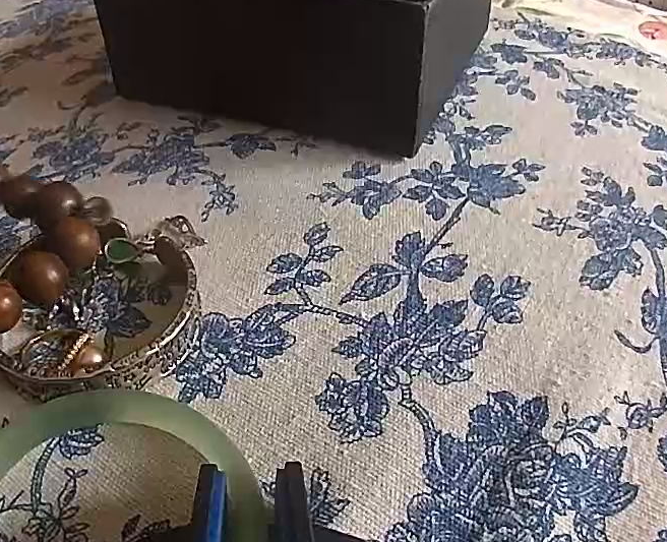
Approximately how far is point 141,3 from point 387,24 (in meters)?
0.091

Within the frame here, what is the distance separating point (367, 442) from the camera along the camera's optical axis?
13.6 centimetres

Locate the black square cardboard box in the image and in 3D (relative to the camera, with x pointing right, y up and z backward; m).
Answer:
[290,45], at (-0.013, 0.074, -0.195)

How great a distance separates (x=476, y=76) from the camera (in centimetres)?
25.9

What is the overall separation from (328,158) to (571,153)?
91 mm

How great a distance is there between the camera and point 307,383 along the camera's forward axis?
14.7cm

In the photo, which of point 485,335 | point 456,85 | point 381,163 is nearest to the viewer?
point 485,335

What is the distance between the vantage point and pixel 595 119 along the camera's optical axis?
0.784ft

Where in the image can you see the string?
[15,299]

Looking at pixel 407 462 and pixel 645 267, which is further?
pixel 645 267

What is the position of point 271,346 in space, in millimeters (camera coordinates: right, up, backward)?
(-15, -19, -155)

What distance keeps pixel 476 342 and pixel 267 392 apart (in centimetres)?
5.4

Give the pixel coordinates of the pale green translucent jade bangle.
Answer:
[15, 452]

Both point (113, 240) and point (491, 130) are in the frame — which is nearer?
point (113, 240)

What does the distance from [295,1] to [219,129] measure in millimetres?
61

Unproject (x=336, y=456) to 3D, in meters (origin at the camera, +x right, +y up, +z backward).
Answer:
(0.001, -0.040, -0.134)

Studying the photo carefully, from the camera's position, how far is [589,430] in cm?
13.8

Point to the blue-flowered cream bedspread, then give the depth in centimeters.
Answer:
[615,258], 18.0 centimeters

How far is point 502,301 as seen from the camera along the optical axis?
0.167 meters

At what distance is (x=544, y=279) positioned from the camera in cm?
17.3

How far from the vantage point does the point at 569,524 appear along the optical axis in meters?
0.122
